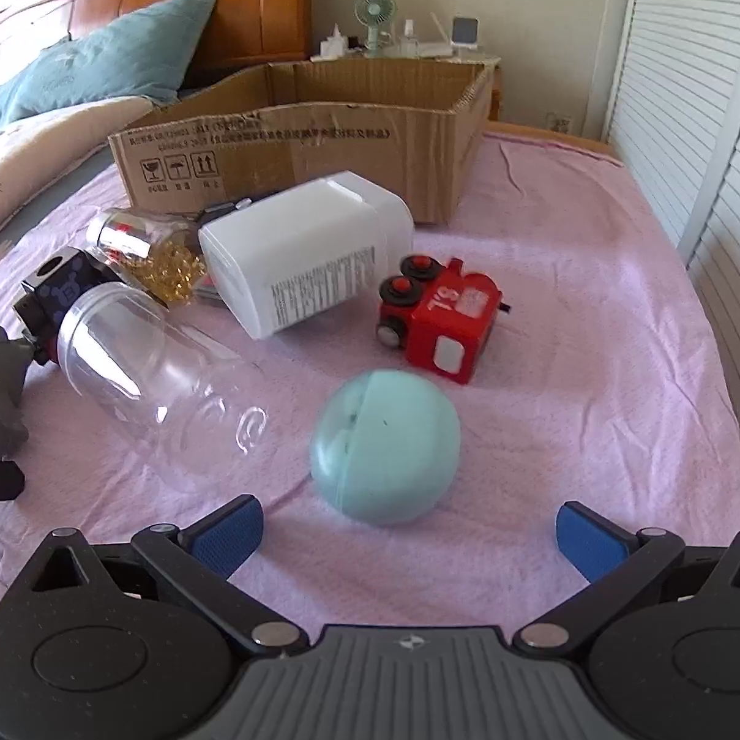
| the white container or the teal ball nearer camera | teal ball |
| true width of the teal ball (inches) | 2 |
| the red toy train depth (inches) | 7 |
